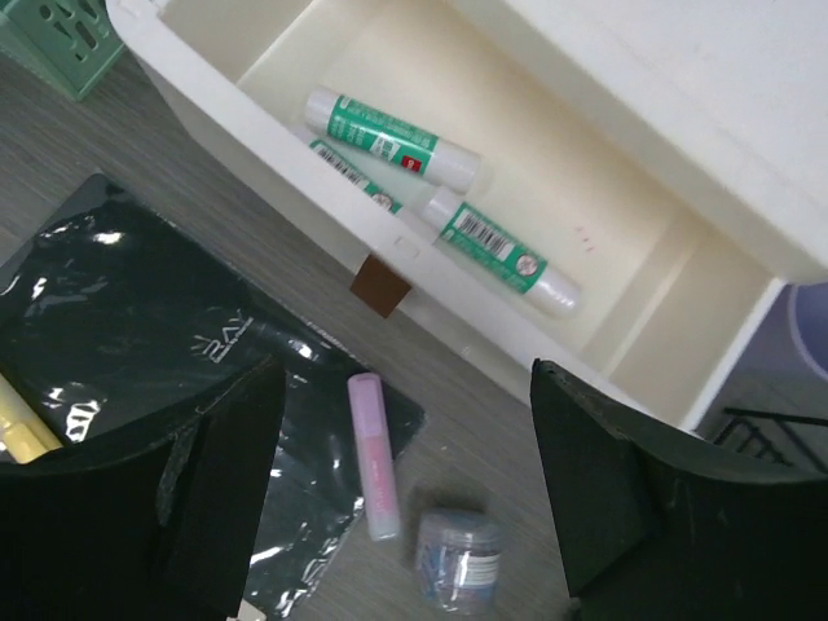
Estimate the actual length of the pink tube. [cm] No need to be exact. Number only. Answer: 12
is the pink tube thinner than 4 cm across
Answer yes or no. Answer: Yes.
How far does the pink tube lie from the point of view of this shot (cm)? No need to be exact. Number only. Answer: 36
